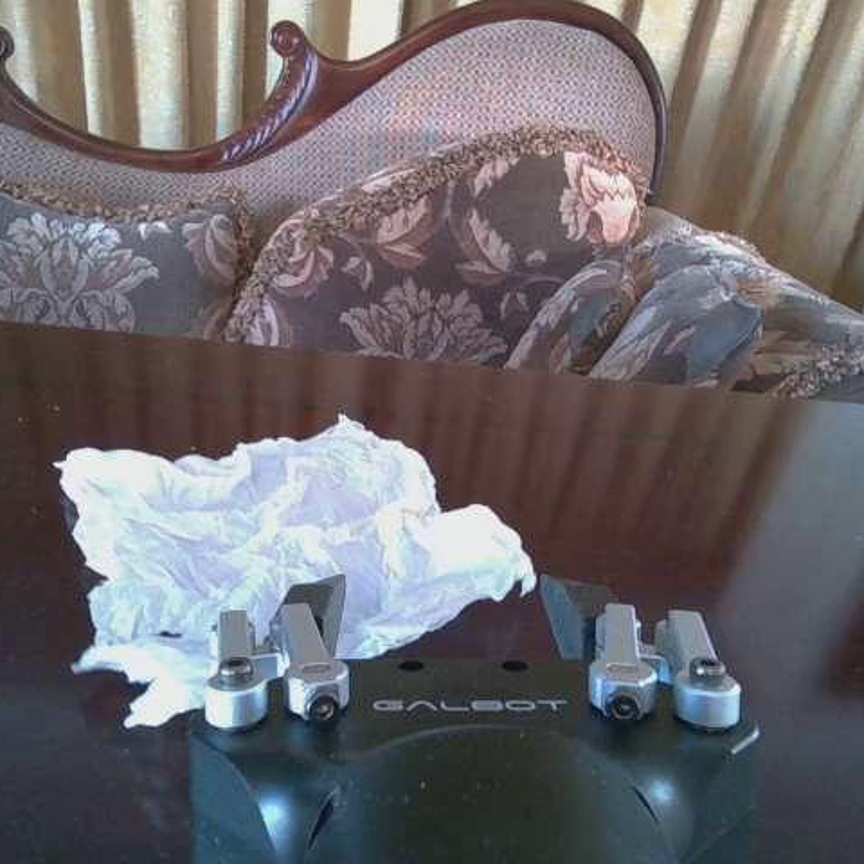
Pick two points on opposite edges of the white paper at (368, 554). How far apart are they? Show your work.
Physical span ≈ 14.7 cm
Edge pixels: (93, 590), (517, 536)
Span in the image = sqrt((517 - 93)^2 + (590 - 536)^2) = 427 px
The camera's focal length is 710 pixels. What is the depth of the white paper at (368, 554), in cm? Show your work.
Distance = focal length * physical span / span in the image = 710 * 14.7 / 427 = 24.4 cm
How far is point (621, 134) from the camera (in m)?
1.423
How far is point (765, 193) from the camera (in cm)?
212.7
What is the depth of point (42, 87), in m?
1.830
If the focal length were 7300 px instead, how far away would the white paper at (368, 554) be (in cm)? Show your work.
Distance = focal length * physical span / span in the image = 7300 * 14.7 / 427 = 251.3 cm
